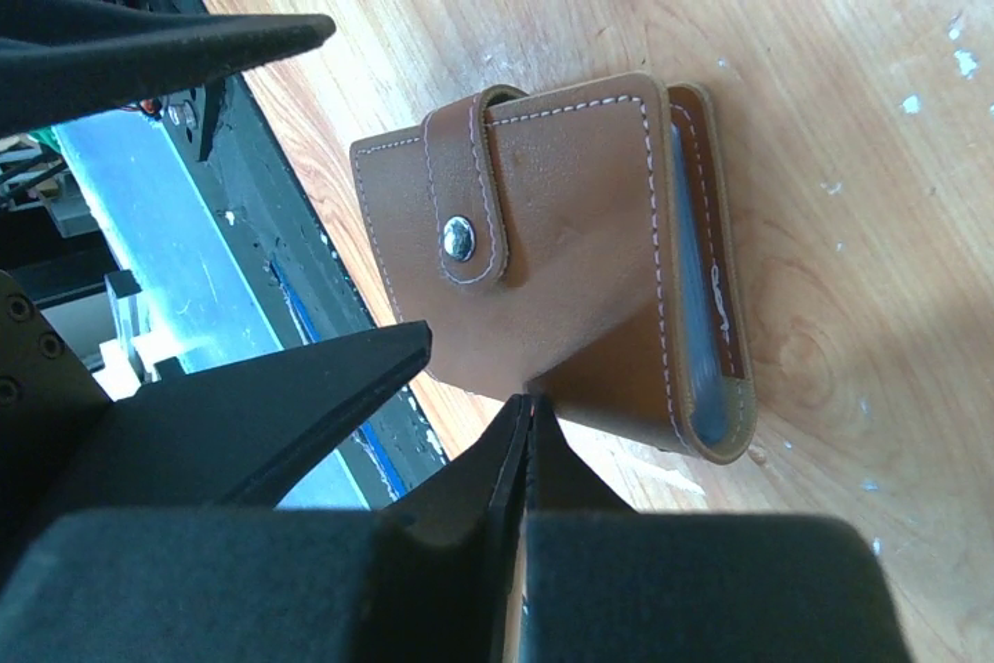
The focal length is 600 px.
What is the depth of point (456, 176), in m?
0.126
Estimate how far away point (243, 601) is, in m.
0.031
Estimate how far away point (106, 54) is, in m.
0.074
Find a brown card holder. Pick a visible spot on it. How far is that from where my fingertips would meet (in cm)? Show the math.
Where the fingertips would meet: pixel (529, 406), depth ~ 14.9 cm
Brown card holder: pixel (521, 210), depth ~ 11.8 cm
Ahead = object depth - fingertip depth = 11.8 - 14.9 = -3.1 cm
Right of the fingertips ~ -0.1 cm
Down from the fingertips ~ -4.3 cm
Straight-line distance = sqrt(ahead**2 + right**2 + down**2) = sqrt((-3.1)**2 + (-0.1)**2 + (-4.3)**2) = 5.3 cm
